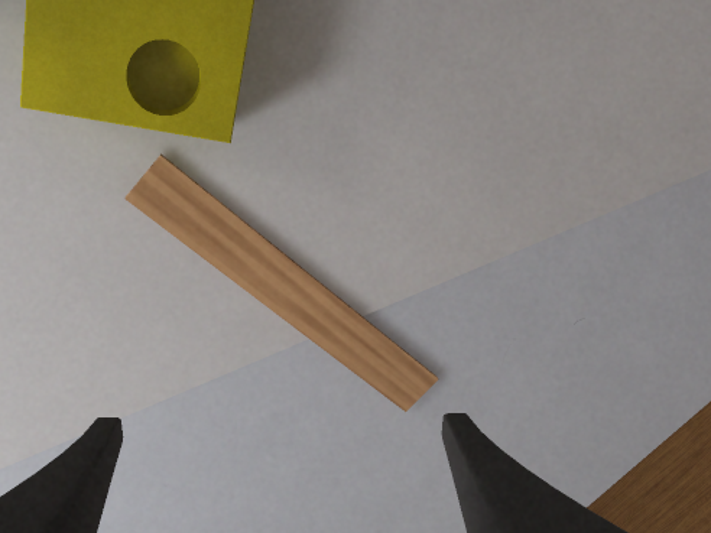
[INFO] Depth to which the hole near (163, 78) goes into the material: 0.013 m
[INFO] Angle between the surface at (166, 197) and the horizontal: 0 degrees
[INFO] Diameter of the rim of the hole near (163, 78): 0.024 m
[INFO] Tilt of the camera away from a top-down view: 25 degrees
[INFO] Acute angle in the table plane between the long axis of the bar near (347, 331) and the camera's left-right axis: 44 degrees
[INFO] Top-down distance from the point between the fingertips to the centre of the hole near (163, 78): 0.064 m
